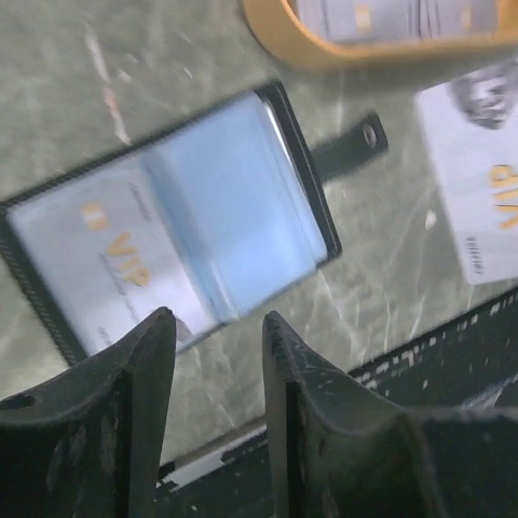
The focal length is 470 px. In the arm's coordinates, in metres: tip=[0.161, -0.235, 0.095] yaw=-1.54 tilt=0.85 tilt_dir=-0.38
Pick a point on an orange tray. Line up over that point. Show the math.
Orange tray: pixel (328, 56)
Where the gripper would land: (154, 278)
Error right in the picture ≈ 0.074 m
Error up in the picture ≈ 0.102 m
Picture right, in the arm's axes = (cos(yaw), sin(yaw)) = (cos(-1.54), sin(-1.54)) = (0.031, -1.000)
Picture up, in the arm's axes = (-sin(yaw), cos(yaw)) = (1.000, 0.031)
Move = error right × picture right + error up × picture up = 0.074 × (0.031, -1.000) + 0.102 × (1.000, 0.031) = (0.104, -0.071) m
New position = tip + move = (0.161, -0.235) + (0.104, -0.071) = (0.265, -0.306) m
Length of the move = √(0.104² + (-0.071)²) = 0.126 m
Lined up before the move (within 0.02 m)? 0.126 ≥ 0.02, so no
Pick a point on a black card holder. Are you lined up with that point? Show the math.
Black card holder: pixel (338, 159)
Where the gripper would land: (154, 278)
Error right in the picture ≈ 0.107 m
Error up in the picture ≈ 0.060 m
Picture right, in the arm's axes = (cos(yaw), sin(yaw)) = (cos(-1.54), sin(-1.54)) = (0.031, -1.000)
Picture up, in the arm's axes = (-sin(yaw), cos(yaw)) = (1.000, 0.031)
Move = error right × picture right + error up × picture up = 0.107 × (0.031, -1.000) + 0.060 × (1.000, 0.031) = (0.063, -0.105) m
New position = tip + move = (0.161, -0.235) + (0.063, -0.105) = (0.224, -0.340) m
Length of the move = √(0.063² + (-0.105)²) = 0.122 m
Lined up (within 0.02 m)? 0.122 ≥ 0.02, so no
